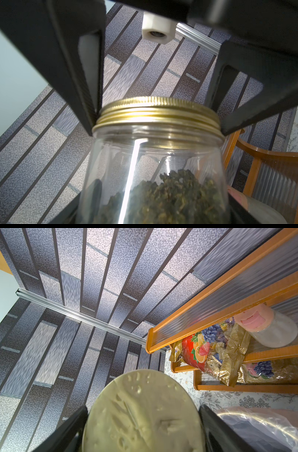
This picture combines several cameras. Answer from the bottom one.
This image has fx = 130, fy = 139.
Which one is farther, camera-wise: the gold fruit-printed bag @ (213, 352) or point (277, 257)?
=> gold fruit-printed bag @ (213, 352)
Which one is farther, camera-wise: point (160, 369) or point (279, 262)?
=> point (160, 369)
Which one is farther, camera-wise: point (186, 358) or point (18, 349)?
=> point (18, 349)
